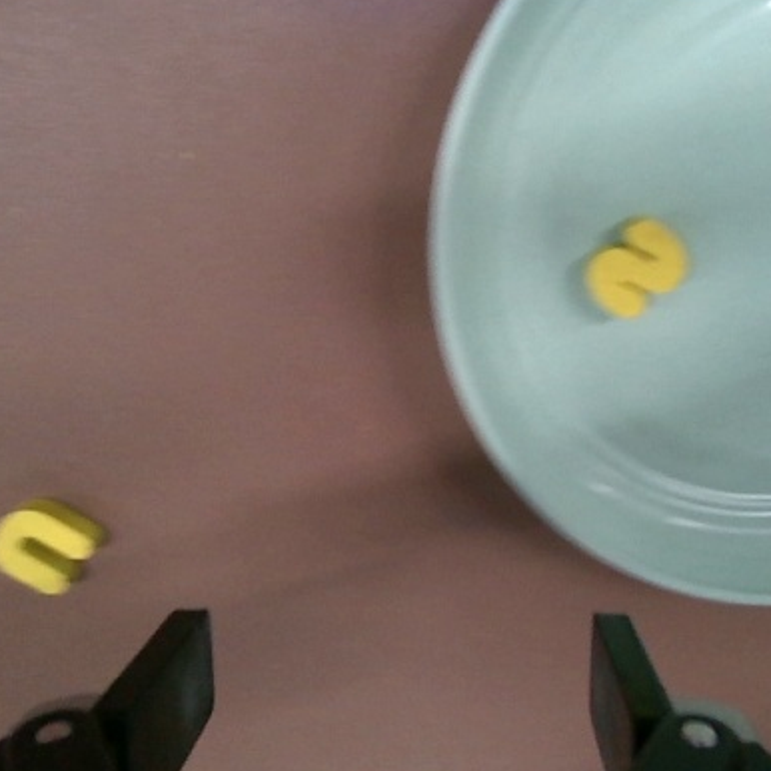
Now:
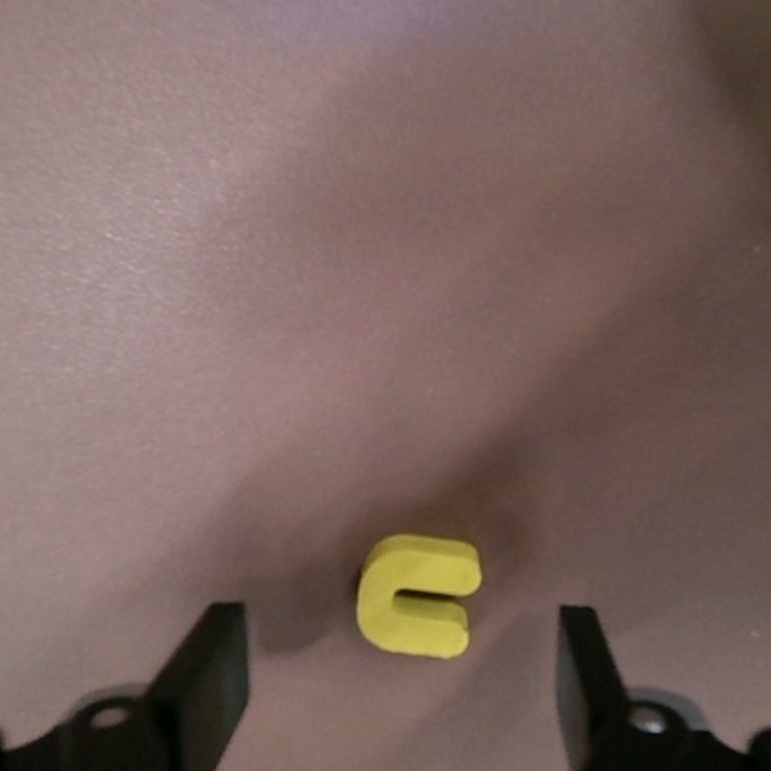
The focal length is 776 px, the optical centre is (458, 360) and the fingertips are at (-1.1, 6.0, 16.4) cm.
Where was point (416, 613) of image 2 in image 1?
[35, 557]
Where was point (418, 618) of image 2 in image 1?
[35, 560]
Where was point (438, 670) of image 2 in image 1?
[42, 597]
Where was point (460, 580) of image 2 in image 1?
[75, 548]
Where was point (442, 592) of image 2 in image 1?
[59, 550]
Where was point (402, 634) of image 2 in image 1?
[18, 566]
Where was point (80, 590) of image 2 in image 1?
out of view
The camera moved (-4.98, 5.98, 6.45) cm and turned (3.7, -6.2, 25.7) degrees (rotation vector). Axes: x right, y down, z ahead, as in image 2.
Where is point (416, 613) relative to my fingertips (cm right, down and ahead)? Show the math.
Match in image 1: (35, 557)
Lens distortion: small
With the camera's turn undone = (35, 557) rotated by (-3.7, 6.2, -25.7) degrees = (260, 744)
Disparity in x = 260 − 416 = -156 px
Pixels from centre = 260 − 458 = -198 px
Depth = (focal length × move right − pixels from centre × move ahead) / disparity = (776 × (-4.98) − (-198) × 6.45) / (-156) = (-3864.48 − (-1277.1)) / (-156) = -2587.38 / (-156) = 16.6 cm
Right of the camera = (x − centre x) × depth / focal length = (416 − 458) × 16.6 / 776 = -0.9 cm
Down from the camera = (y − centre y) × depth / focal length = (613 − 360) × 16.6 / 776 = 5.4 cm
From the fingertips = (right, down, depth) − fingertips = (-0.9, 5.4, 16.6) − (-1.1, 6.0, 16.4) = (0.2, -0.6, 0.2) cm
If I closed now, would that point be between the fingertips? yes
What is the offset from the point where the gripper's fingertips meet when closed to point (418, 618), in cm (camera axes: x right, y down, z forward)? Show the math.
Match in image 1: (35, 560)
Lens distortion: small
With the camera's turn undone = (35, 560) rotated by (-3.7, 6.2, -25.7) degrees = (261, 747)
Disparity in x = 261 − 418 = -157 px
Pixels from centre = 261 − 458 = -197 px
Depth = (focal length × move right − pixels from centre × move ahead) / disparity = (776 × (-4.98) − (-197) × 6.45) / (-157) = (-3864.48 − (-1270.65)) / (-157) = -2593.83 / (-157) = 16.5 cm
Right of the camera = (x − centre x) × depth / focal length = (418 − 458) × 16.5 / 776 = -0.9 cm
Down from the camera = (y − centre y) × depth / focal length = (618 − 360) × 16.5 / 776 = 5.5 cm
From the fingertips = (right, down, depth) − fingertips = (-0.9, 5.5, 16.5) − (-1.1, 6.0, 16.4) = (0.2, -0.5, 0.1) cm
If I closed now, would that point be between the fingertips? yes
